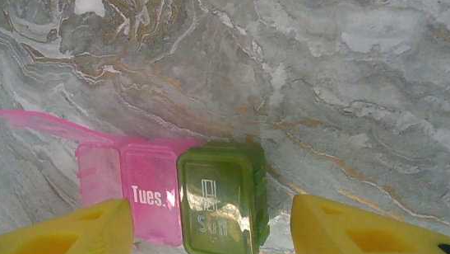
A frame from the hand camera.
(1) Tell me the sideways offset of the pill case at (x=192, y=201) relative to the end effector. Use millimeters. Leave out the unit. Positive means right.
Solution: -7
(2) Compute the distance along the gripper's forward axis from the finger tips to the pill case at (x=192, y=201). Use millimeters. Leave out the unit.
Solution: 20
